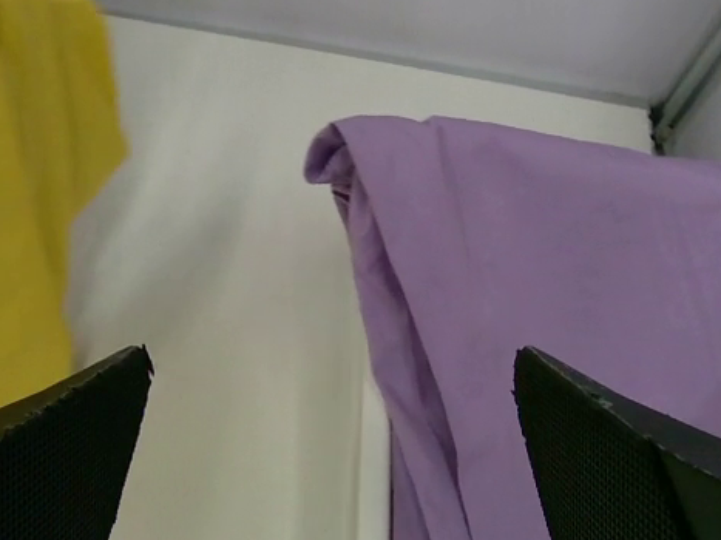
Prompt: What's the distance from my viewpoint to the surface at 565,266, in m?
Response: 0.291

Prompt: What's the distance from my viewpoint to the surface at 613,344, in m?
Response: 0.307

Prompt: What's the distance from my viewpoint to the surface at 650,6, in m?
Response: 0.581

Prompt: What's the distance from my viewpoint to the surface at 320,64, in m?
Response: 0.632

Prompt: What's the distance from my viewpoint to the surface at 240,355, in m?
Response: 0.458

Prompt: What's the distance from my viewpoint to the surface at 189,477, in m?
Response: 0.410

